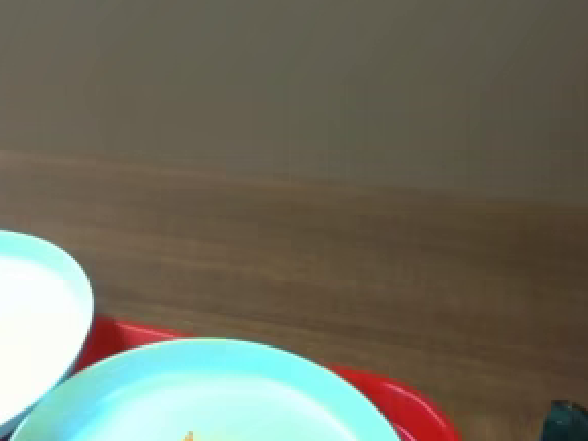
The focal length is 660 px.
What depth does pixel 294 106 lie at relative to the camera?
1.971 ft

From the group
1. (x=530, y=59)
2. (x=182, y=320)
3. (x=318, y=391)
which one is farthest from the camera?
(x=530, y=59)

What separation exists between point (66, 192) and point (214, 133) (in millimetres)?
149

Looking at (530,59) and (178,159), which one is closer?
(530,59)

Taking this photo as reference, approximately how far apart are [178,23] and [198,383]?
348mm

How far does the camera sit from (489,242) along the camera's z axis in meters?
0.542

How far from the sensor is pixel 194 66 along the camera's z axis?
59.5 cm

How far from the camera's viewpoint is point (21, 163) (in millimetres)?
631

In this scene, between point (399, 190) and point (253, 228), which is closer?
point (253, 228)

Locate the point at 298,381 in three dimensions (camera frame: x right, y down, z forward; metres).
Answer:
(0.001, 0.085, 0.357)

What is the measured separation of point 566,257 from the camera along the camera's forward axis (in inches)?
20.83

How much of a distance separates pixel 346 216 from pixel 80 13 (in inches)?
12.04

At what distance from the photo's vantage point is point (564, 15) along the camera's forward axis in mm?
539

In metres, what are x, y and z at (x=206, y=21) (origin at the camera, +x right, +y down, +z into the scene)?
(-0.078, -0.177, 0.574)

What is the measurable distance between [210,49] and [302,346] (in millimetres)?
300

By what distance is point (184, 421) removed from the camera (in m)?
0.339

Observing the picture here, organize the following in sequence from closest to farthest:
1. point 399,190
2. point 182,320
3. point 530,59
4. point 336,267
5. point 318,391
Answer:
point 318,391, point 182,320, point 336,267, point 530,59, point 399,190

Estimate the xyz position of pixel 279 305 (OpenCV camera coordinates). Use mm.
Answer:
(-11, 57, 448)

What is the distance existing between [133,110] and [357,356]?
345 mm

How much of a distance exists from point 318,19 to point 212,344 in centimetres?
31.8

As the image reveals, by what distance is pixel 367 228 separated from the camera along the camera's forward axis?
0.554 metres

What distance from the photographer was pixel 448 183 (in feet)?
2.024

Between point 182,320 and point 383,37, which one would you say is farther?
point 383,37
